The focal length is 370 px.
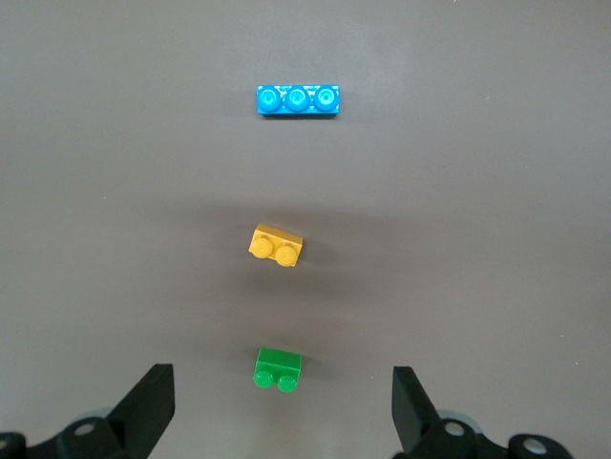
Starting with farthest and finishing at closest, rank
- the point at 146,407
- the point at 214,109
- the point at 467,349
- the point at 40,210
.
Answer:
the point at 467,349
the point at 40,210
the point at 214,109
the point at 146,407

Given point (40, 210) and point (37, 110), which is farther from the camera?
point (40, 210)

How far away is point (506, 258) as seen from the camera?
0.510m

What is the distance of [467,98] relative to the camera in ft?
1.498

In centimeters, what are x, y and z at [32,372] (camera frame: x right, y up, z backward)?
(-41.9, -21.1, -55.8)

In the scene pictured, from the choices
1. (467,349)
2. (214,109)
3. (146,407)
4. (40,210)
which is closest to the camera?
(146,407)

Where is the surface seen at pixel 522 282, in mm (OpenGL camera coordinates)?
(303, -69, -519)

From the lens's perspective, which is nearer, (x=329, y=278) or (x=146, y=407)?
(x=146, y=407)

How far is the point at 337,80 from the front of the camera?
0.451 metres

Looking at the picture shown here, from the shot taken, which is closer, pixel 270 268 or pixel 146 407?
pixel 146 407

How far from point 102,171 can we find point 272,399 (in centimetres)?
40.8

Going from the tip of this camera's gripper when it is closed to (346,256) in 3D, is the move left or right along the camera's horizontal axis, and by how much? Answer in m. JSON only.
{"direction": "right", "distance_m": 0.062}

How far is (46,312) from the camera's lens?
0.532 metres

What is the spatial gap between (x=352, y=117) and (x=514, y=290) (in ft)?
1.091

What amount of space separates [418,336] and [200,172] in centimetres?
38.4

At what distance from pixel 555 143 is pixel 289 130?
340 mm

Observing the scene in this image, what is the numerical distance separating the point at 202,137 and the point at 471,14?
13.95 inches

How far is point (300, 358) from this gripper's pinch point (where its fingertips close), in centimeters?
39.5

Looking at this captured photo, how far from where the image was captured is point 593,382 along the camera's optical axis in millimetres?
561

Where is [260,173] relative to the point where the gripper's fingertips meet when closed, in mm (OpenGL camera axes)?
(-52, 140, -316)

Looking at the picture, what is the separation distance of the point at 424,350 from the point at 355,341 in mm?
104

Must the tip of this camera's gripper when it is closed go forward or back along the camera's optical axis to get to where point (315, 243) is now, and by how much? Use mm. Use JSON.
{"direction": "forward", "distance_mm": 340}

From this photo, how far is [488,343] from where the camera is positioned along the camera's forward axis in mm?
544

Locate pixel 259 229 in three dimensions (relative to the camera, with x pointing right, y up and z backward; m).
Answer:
(-0.063, 0.005, -0.471)

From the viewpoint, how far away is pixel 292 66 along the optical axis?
1.467 feet

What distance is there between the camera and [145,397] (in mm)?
130

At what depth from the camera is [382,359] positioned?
0.551 m
